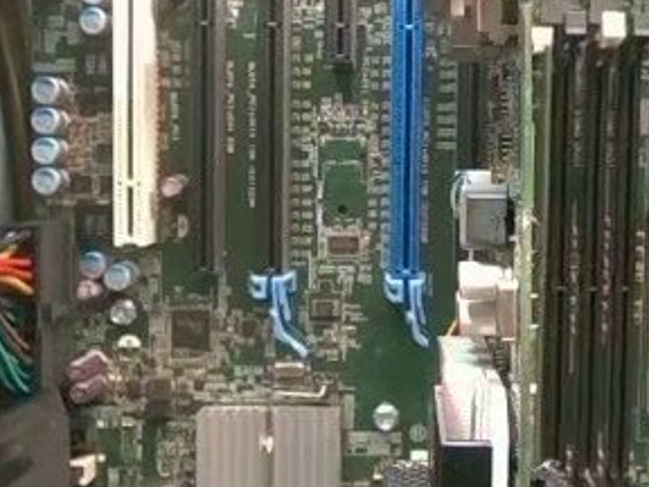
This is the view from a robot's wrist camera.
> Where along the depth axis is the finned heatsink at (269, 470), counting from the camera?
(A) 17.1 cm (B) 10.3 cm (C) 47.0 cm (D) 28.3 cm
(D) 28.3 cm
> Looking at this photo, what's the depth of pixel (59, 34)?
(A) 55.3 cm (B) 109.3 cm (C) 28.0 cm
(C) 28.0 cm
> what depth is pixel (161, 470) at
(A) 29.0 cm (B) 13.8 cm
(A) 29.0 cm
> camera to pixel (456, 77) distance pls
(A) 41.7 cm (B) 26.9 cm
(B) 26.9 cm
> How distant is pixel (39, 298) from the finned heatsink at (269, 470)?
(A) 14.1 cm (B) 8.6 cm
(B) 8.6 cm
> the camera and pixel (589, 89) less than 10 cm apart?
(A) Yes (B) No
(B) No
